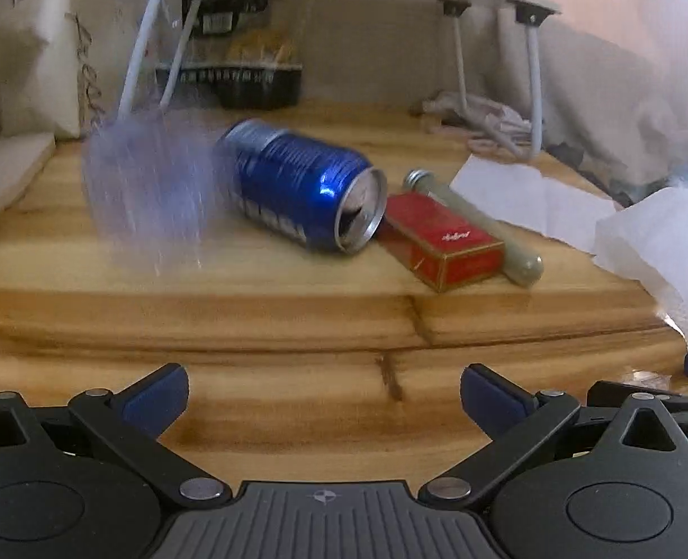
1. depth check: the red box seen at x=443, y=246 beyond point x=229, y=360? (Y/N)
Y
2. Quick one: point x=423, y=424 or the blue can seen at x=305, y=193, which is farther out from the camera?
The blue can seen at x=305, y=193
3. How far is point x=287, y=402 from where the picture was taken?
16.1cm
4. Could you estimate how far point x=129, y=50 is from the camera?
48.3cm
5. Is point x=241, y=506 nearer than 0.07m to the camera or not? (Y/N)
Y
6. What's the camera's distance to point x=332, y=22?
54.6cm
